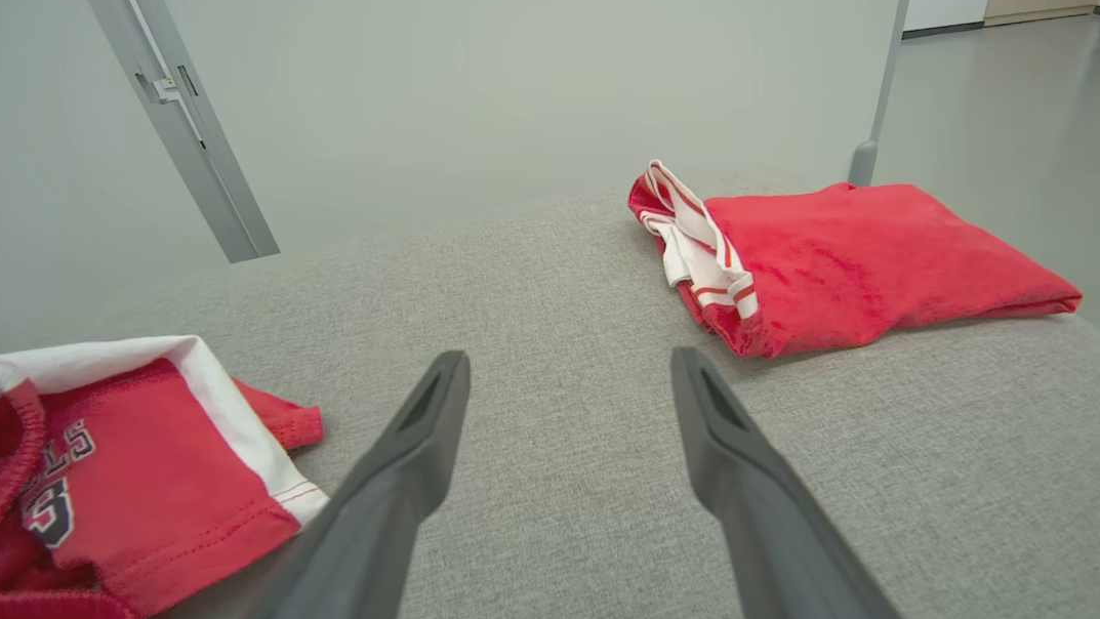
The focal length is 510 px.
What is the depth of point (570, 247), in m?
0.360
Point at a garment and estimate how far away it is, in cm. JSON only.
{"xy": [822, 267], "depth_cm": 26.2}
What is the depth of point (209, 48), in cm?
57.8
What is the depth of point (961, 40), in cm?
280.6
